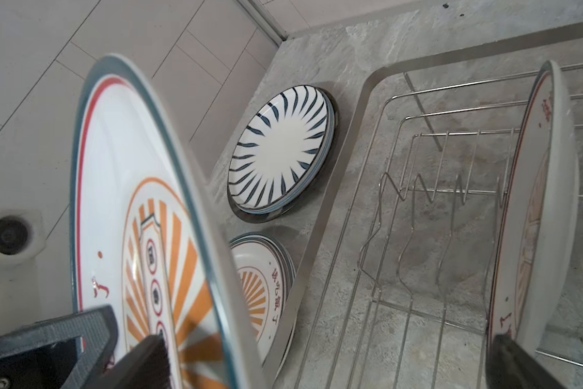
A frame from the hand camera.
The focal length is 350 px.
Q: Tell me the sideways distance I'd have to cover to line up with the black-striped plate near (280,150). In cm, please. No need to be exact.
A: Left 7 centimeters
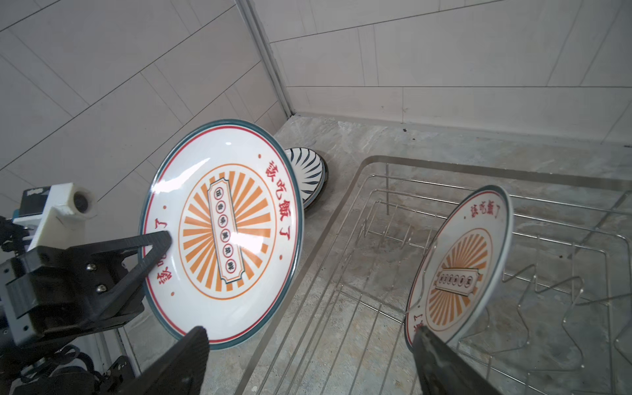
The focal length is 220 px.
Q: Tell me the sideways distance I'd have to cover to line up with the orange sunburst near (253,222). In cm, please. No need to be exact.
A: Left 5 centimeters
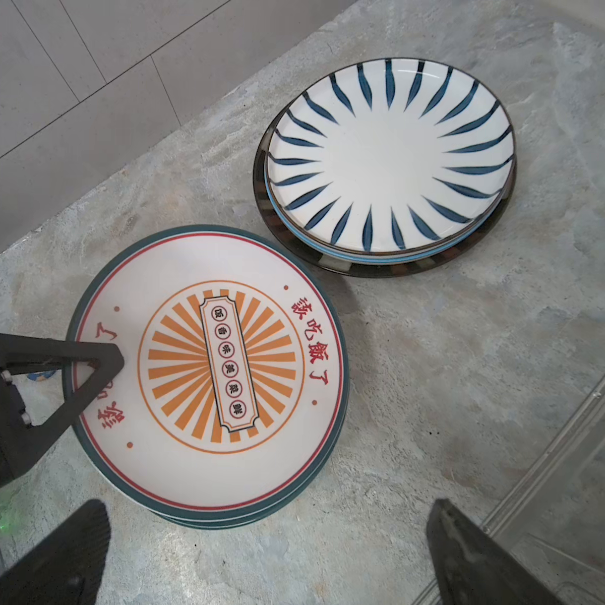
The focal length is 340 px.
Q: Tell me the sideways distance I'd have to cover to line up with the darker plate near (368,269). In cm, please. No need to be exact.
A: Right 9 centimeters
